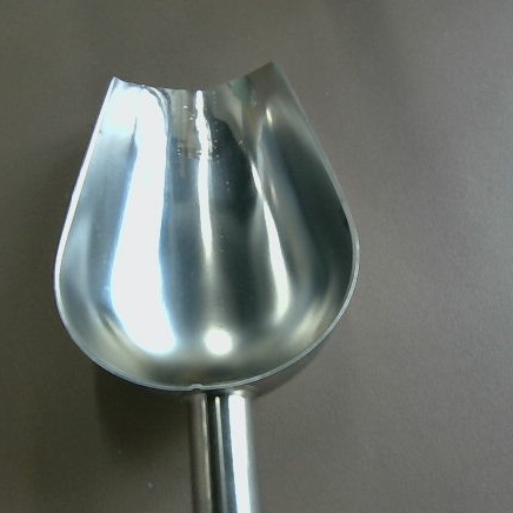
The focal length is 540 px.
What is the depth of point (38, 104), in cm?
24.3
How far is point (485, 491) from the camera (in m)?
0.186
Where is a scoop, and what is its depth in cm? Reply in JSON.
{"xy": [207, 264], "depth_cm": 19.9}
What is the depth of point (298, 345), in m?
0.181
